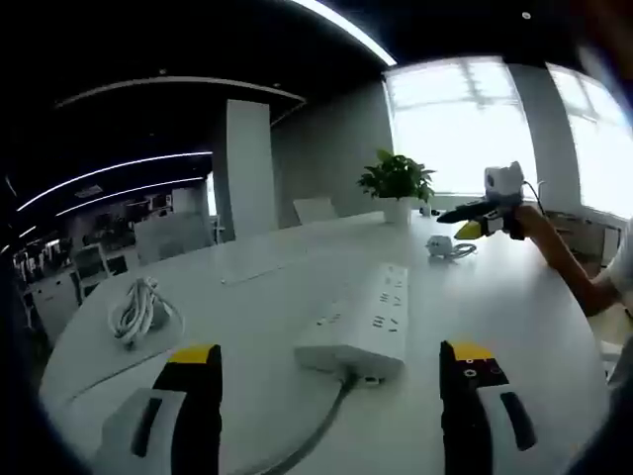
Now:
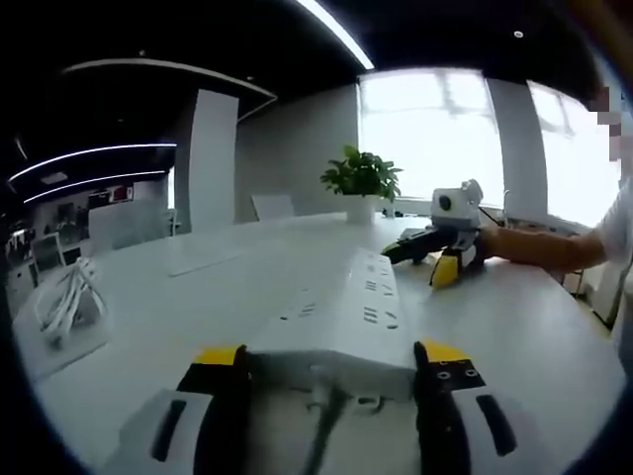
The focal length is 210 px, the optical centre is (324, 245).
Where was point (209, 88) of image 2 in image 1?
[237, 97]
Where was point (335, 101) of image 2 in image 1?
[364, 100]
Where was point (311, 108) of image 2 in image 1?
[341, 108]
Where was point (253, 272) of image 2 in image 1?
[298, 280]
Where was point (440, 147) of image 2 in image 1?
[472, 140]
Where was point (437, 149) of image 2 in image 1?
[469, 143]
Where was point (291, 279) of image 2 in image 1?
[329, 286]
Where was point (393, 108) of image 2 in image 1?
[421, 103]
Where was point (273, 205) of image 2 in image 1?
[313, 208]
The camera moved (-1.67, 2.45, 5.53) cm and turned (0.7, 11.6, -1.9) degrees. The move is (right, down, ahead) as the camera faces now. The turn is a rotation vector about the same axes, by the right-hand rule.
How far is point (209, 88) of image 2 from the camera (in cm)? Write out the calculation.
Same point in image 1: (237, 97)
Lens distortion: too large to triangulate
Depth by eye ≈ 174.5 cm
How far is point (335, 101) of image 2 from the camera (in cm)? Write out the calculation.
Same point in image 1: (364, 100)
Lens distortion: too large to triangulate
Depth by eye ≈ 237.5 cm
